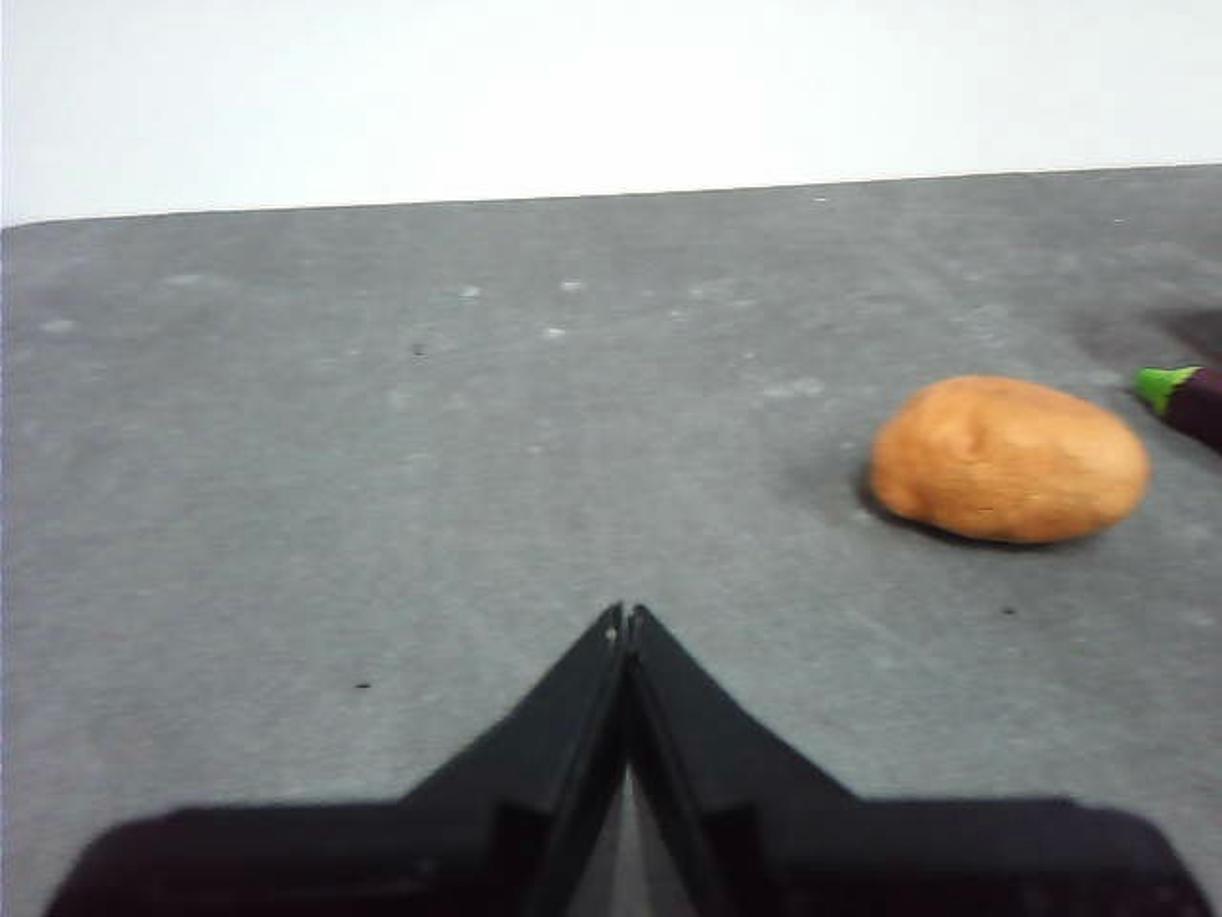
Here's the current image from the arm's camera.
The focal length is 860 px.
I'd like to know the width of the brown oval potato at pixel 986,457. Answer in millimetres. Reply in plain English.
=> Side to side, the width of the brown oval potato at pixel 986,457 is about 60 millimetres.
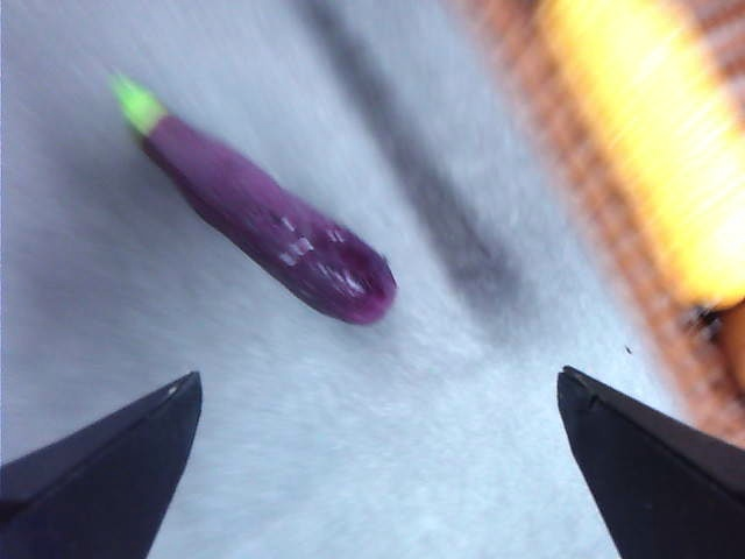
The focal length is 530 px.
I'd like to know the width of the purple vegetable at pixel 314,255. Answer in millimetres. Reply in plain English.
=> Side to side, the width of the purple vegetable at pixel 314,255 is about 37 millimetres.
